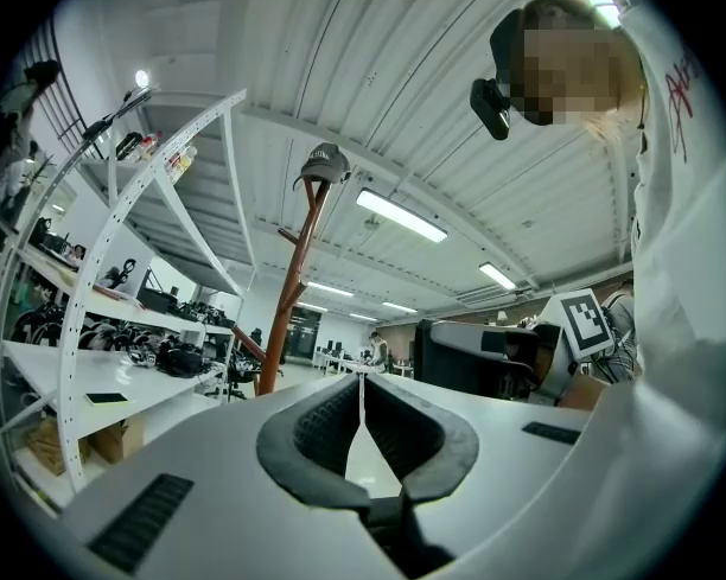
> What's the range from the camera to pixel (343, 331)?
approx. 201.2 in
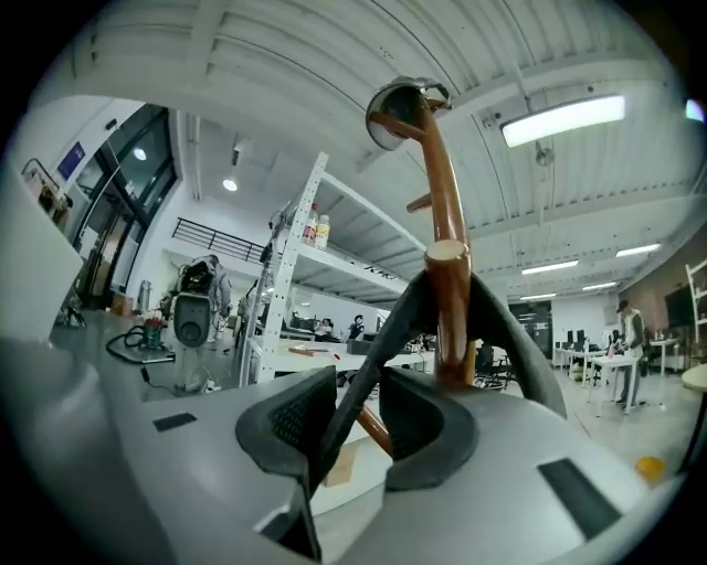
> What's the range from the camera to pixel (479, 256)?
approx. 122.4 in
